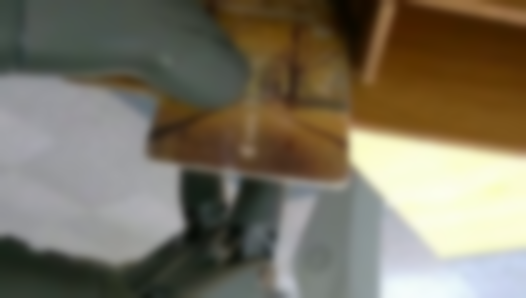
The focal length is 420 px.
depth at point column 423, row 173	373 mm.
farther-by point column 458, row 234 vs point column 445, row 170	83 mm.
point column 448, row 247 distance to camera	472 mm.
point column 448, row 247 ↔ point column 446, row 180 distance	134 mm.
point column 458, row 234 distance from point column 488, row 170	120 mm.
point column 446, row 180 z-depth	377 mm.
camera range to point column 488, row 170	356 mm.
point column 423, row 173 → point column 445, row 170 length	18 mm.
